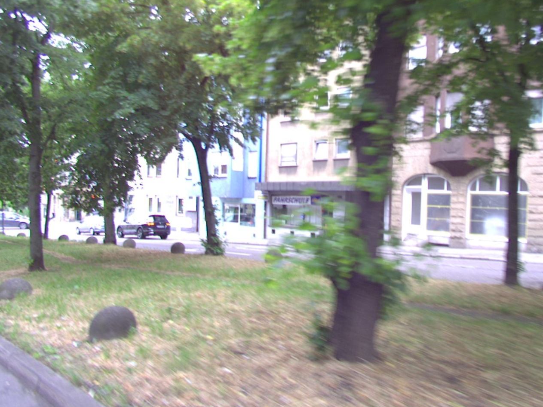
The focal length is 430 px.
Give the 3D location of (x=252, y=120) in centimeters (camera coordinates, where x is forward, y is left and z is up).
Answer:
(1088, 46, 200)

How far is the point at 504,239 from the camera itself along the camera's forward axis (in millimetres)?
16415

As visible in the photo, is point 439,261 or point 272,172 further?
point 272,172

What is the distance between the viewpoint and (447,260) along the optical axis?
1399cm

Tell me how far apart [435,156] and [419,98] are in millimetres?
16239

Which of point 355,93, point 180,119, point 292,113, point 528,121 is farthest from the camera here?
point 180,119

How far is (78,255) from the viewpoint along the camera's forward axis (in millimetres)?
13596

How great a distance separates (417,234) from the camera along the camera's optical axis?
64.6 ft

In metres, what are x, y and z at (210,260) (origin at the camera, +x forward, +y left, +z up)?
(10.93, 1.49, -1.38)

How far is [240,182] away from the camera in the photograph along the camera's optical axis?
2839cm

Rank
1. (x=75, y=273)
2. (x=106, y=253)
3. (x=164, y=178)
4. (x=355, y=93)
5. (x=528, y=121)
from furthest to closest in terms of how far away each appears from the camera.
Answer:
(x=164, y=178), (x=106, y=253), (x=75, y=273), (x=528, y=121), (x=355, y=93)

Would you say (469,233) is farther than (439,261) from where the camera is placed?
Yes

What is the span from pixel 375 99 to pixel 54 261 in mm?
10760

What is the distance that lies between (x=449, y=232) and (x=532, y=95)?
13.5 m

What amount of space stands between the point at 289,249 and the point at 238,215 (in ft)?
36.7

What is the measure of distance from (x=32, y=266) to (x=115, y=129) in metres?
4.02

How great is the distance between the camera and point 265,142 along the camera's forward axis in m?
27.0

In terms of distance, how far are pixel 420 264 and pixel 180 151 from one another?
7330mm

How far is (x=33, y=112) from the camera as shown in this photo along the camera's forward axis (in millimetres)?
10940

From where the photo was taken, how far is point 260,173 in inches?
1069

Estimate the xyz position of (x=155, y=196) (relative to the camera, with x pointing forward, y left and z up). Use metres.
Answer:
(39.65, 10.19, 0.60)

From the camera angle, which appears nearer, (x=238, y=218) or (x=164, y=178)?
(x=238, y=218)

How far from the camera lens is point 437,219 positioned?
1926 cm
